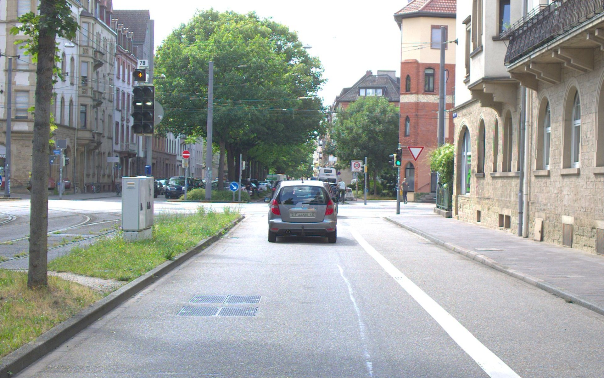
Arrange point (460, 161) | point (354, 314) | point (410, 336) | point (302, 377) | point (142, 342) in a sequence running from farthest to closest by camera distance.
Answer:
point (460, 161) > point (354, 314) > point (410, 336) > point (142, 342) > point (302, 377)

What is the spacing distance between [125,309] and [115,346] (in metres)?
2.94

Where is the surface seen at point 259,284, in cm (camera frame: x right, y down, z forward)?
(-61, 147, 1614)

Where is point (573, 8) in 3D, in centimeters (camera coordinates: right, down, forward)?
(584, -374, 2304)

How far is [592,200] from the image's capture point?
23.9 m

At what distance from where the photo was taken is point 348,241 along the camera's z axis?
2771cm

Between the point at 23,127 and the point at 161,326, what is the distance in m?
69.8

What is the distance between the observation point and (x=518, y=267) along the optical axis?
67.2 feet

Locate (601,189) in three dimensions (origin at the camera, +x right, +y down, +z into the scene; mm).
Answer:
(6505, 95, 23271)

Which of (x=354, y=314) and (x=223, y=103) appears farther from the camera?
(x=223, y=103)

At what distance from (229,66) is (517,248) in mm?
54856

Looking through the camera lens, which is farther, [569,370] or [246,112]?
[246,112]

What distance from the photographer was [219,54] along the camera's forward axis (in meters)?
76.6

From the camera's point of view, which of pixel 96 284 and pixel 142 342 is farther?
pixel 96 284

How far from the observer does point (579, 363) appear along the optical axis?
9619mm

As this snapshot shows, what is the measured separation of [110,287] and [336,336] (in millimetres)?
4873

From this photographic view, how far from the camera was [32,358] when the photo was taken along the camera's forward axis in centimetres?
869

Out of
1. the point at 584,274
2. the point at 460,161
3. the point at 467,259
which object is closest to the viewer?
the point at 584,274

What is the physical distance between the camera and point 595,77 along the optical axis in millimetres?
24035

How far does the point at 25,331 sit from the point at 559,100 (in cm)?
2010

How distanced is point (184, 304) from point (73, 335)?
311 centimetres

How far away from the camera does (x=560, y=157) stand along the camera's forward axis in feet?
89.1

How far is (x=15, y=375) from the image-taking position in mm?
8154
